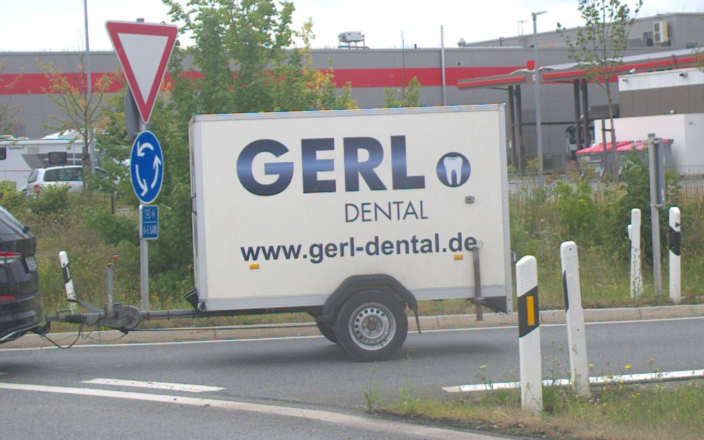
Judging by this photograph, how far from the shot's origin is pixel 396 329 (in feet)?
48.5

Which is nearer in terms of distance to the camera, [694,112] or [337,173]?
[337,173]

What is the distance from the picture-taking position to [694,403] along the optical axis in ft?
34.4

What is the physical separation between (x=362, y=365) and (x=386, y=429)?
369 centimetres

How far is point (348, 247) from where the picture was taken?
14892mm

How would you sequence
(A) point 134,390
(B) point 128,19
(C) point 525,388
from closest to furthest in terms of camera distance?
(C) point 525,388 → (A) point 134,390 → (B) point 128,19

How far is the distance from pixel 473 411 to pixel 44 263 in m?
4.88

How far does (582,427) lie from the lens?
414 inches

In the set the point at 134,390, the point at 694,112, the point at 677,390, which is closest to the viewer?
the point at 677,390

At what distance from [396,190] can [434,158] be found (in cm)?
41

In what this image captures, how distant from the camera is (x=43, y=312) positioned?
14633mm

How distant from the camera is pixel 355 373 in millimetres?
13965

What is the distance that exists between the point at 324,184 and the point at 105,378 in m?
2.37

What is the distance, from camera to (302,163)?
14826mm

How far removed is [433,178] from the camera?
589 inches

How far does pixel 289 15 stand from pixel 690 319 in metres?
16.8

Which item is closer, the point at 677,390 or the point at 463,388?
the point at 677,390

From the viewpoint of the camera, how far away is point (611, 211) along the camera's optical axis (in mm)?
32372

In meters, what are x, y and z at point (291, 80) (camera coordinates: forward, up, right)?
(30.14, 2.33, -1.01)

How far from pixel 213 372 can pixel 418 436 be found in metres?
4.12

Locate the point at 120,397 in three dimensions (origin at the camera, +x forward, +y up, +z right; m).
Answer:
(13.05, -1.27, -1.67)

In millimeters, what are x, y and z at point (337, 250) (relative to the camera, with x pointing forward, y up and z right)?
(14852, -252, -118)

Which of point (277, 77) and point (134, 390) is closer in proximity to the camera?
point (134, 390)
